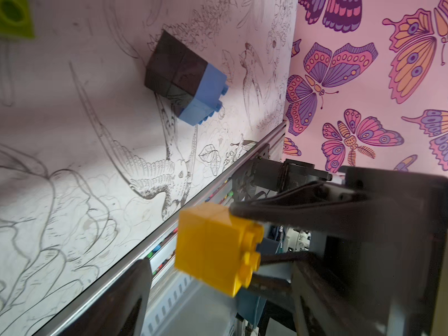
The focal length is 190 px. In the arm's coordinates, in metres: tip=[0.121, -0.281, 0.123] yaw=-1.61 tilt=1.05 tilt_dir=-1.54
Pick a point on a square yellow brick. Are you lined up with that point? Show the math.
Square yellow brick: pixel (217, 256)
Spot straight below the gripper: (206, 262)
Offset right in the picture ≈ 0.002 m
Offset up in the picture ≈ 0.007 m
Picture right, in the arm's axes = (cos(yaw), sin(yaw)) = (cos(-1.61), sin(-1.61)) = (-0.039, -0.999)
Picture up, in the arm's axes = (-sin(yaw), cos(yaw)) = (0.999, -0.039)
Move = offset right · picture right + offset up · picture up = 0.002 · (-0.039, -0.999) + 0.007 · (0.999, -0.039) = (0.007, -0.002) m
Target = tip + move = (0.121, -0.281) + (0.007, -0.002) = (0.128, -0.283) m
Distance to move = √(0.007² + (-0.002)²) = 0.007 m
Lined up (within 0.02 m)? 0.007 < 0.02, so yes
